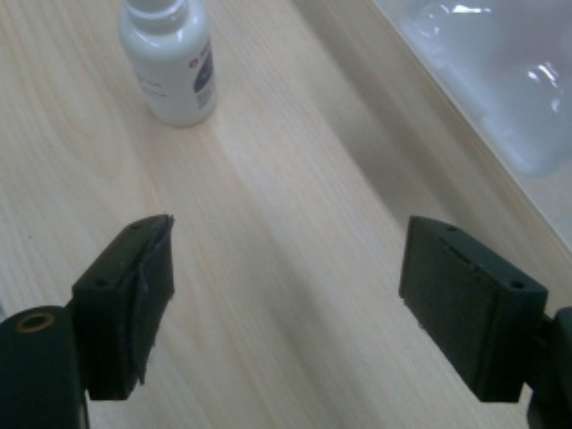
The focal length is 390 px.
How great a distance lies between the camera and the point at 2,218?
15.3cm

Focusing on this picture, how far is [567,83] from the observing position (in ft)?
0.384

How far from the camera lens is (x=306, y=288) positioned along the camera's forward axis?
0.525ft

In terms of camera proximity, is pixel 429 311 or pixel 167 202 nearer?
pixel 429 311

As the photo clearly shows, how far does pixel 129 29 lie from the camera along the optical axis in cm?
12.1

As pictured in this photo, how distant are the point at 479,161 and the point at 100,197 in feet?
0.552

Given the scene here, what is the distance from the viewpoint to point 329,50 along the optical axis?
0.621 ft

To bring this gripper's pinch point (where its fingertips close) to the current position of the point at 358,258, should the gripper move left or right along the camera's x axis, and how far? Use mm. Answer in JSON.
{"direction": "right", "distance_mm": 31}

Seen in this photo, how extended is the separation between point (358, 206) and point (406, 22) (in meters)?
0.072

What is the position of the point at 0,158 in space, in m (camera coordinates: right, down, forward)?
(-0.125, -0.025, 0.159)

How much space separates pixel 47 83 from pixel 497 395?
7.89 inches

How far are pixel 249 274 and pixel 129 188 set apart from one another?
0.207 feet

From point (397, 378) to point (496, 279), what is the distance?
9.8 cm

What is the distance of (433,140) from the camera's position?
0.601 feet

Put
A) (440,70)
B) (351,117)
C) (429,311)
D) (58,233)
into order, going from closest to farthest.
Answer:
(429,311) → (440,70) → (58,233) → (351,117)

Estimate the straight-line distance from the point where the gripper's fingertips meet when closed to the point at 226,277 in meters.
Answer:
0.054

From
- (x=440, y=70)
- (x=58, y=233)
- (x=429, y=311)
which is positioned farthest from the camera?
(x=58, y=233)

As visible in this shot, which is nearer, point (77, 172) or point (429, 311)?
point (429, 311)

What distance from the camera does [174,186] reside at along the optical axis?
0.164 m

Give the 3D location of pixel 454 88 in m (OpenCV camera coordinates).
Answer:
(0.054, -0.040, 0.129)

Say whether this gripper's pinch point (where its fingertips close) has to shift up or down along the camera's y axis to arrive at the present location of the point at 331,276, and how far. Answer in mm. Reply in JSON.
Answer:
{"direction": "down", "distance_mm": 19}

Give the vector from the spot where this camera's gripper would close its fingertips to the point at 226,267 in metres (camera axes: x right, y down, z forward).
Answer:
(-0.023, 0.015, 0.046)

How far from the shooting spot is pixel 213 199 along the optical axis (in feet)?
0.540

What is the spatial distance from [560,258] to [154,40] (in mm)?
184

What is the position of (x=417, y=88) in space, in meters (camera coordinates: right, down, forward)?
(0.062, -0.060, 0.189)

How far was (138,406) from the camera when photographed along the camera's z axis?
142 mm

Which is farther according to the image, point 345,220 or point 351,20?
point 351,20
